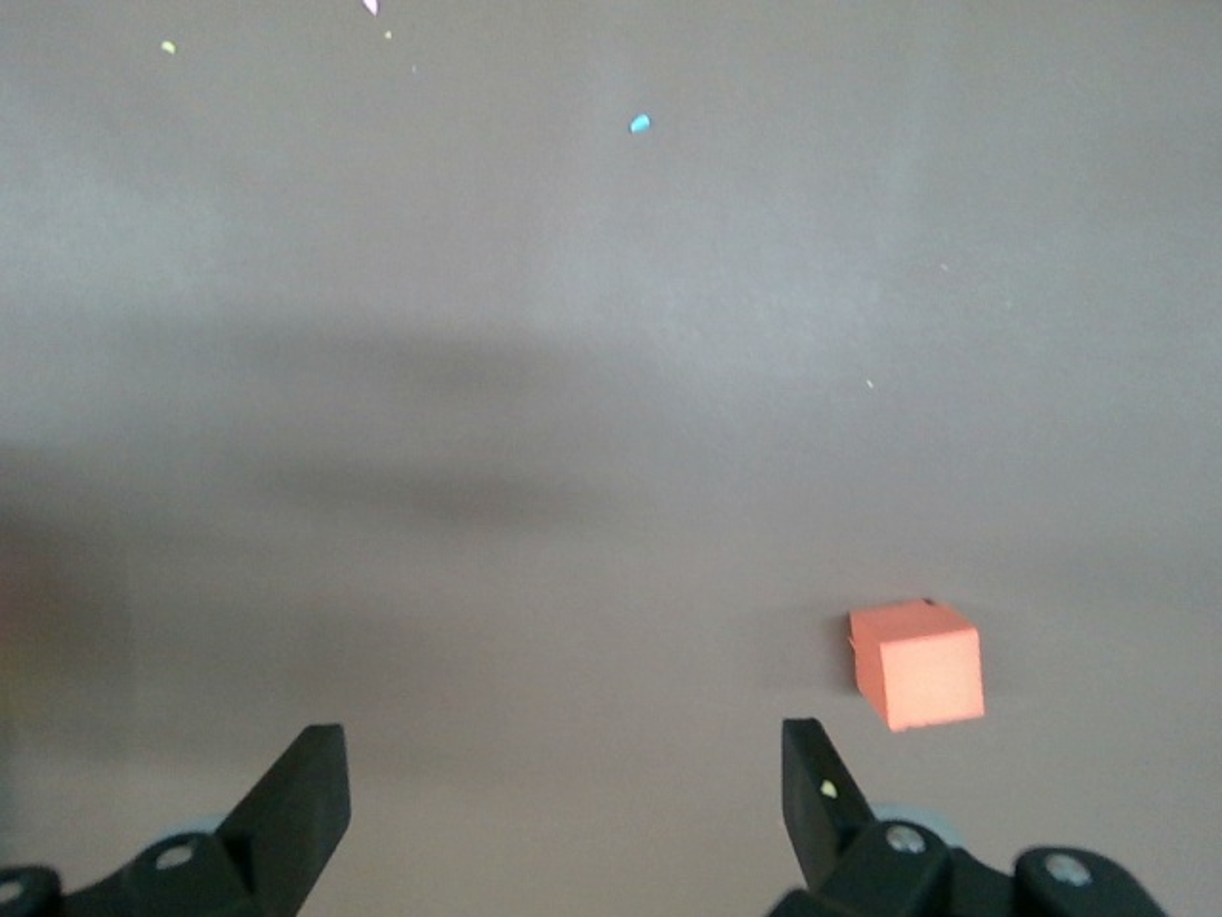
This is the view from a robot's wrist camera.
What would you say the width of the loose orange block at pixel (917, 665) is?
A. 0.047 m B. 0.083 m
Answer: B
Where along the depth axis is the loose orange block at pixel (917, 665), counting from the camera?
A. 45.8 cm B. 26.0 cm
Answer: A
